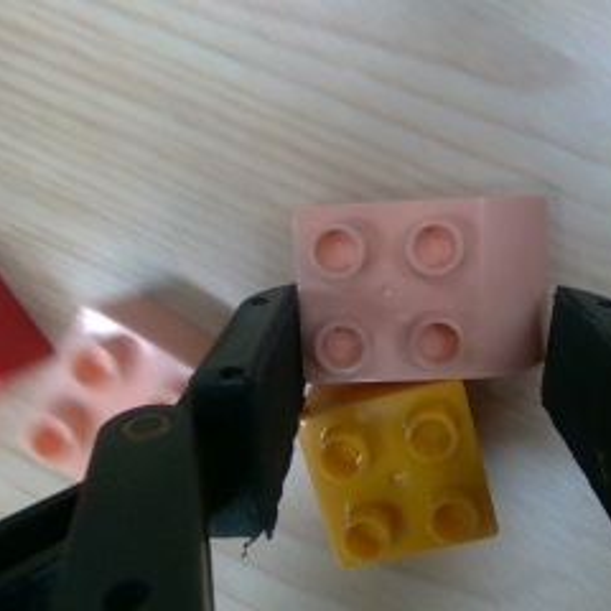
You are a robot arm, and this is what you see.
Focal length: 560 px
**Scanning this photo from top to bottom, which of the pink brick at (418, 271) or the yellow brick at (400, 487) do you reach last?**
The yellow brick

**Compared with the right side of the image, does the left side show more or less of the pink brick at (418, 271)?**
Less

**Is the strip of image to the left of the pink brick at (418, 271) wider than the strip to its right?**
Yes

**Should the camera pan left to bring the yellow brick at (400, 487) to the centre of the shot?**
No

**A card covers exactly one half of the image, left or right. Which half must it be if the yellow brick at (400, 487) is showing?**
Left

